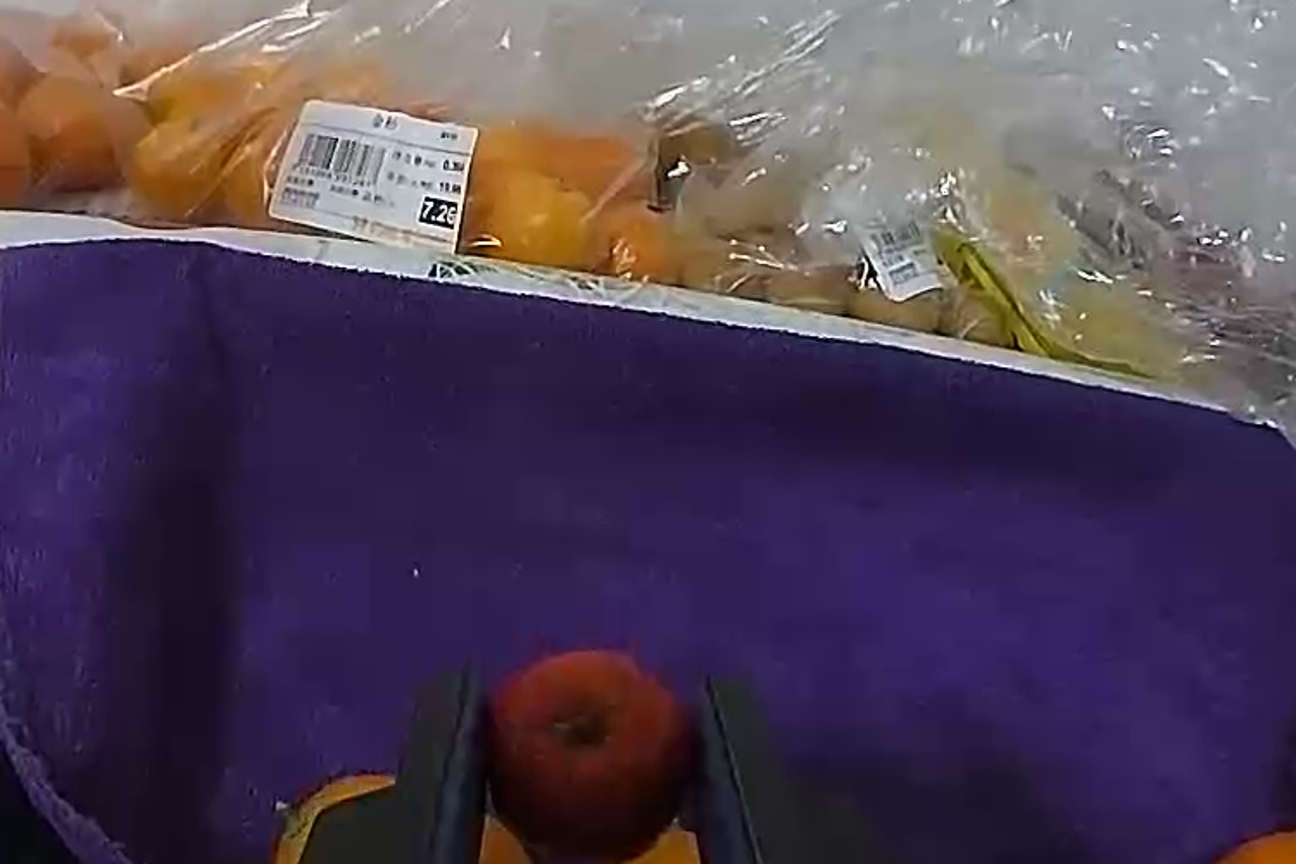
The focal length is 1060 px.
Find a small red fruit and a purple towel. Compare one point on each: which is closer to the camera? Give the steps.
Small red fruit: pixel (587, 735), depth ≈ 11.1 cm
Purple towel: pixel (1086, 642), depth ≈ 23.7 cm
Compare the depths: 11.1 < 23.7
Answer: small red fruit
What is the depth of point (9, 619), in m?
0.13
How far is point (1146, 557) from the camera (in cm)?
26.9
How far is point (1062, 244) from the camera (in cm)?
30.8
